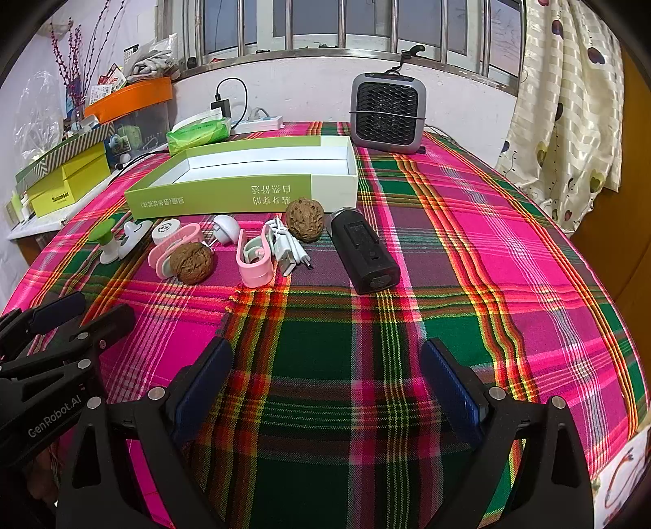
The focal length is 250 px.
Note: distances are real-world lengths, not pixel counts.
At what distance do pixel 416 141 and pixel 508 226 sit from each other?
203 mm

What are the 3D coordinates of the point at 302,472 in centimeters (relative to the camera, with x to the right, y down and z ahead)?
(-0.8, 7.8, 7.4)

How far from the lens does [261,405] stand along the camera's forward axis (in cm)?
9.6

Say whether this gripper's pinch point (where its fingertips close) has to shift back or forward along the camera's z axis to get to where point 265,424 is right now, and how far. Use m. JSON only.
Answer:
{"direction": "back", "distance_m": 0.040}

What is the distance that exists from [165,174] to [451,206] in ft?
1.14

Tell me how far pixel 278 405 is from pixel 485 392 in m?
0.08

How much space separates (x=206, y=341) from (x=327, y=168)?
24.3 centimetres

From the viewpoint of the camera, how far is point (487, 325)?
12.3 centimetres

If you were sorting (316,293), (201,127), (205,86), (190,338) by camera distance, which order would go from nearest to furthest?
(190,338) < (316,293) < (201,127) < (205,86)

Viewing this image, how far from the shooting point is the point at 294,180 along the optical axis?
189mm

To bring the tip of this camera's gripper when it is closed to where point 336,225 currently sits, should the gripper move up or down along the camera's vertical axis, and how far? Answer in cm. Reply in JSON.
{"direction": "up", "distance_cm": 6.9}

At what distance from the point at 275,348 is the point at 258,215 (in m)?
0.13

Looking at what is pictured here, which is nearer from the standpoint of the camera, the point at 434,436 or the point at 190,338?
the point at 434,436

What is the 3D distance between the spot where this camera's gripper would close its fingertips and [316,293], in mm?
30

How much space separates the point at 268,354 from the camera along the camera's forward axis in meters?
0.12

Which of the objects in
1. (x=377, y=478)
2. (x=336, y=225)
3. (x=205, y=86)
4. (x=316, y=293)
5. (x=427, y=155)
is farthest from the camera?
(x=205, y=86)

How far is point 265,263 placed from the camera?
141mm

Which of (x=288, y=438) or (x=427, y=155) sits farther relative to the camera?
(x=427, y=155)

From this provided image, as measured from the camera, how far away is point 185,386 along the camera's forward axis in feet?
0.23

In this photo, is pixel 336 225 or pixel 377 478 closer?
pixel 377 478

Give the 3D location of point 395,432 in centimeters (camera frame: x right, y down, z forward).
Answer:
(3.0, 6.7, 8.6)

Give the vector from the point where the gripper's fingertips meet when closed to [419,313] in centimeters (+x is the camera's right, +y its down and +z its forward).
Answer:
(5.3, -1.4, 0.4)

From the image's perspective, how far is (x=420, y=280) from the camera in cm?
15.3

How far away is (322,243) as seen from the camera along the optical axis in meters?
0.18

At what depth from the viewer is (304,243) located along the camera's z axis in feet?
0.59

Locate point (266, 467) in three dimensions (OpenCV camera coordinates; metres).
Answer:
(-0.023, 0.077, 0.075)

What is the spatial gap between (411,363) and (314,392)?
4.9 cm
